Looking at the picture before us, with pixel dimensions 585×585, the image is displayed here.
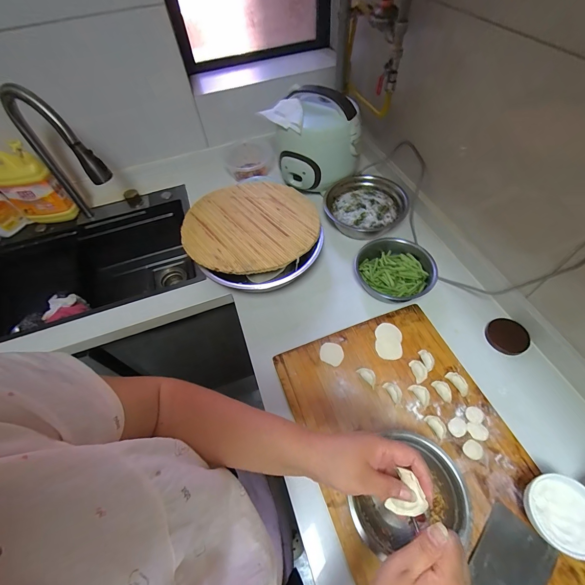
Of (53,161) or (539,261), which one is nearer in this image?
(539,261)

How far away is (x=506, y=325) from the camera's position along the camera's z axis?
25.86 inches

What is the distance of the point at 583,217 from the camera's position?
0.710 metres

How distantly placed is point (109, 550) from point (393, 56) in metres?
0.935

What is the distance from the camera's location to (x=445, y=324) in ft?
2.240

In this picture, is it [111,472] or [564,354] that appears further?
[564,354]

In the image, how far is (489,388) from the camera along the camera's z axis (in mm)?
603

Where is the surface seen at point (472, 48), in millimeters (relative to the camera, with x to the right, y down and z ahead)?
(489, -661, 799)

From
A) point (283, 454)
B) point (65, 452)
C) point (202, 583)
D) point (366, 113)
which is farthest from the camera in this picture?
point (366, 113)

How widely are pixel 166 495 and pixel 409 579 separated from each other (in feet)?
0.720

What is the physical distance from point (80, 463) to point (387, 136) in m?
1.248

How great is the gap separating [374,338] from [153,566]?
1.716 feet

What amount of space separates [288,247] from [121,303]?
461 millimetres

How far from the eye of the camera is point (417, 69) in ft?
2.760

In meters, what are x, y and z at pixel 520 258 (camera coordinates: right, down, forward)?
(0.613, -0.091, 0.793)

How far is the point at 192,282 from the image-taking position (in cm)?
79.2

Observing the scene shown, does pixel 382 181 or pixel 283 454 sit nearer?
pixel 283 454

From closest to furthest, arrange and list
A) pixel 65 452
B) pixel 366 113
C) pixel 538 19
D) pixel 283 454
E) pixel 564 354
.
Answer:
pixel 65 452 < pixel 283 454 < pixel 564 354 < pixel 538 19 < pixel 366 113

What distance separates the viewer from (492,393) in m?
0.597

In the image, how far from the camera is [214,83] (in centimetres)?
102.9

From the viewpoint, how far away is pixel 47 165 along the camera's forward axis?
0.837 meters

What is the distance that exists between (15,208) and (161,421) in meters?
0.983

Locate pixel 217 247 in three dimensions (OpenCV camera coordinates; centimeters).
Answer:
(-18.1, -10.9, 71.5)
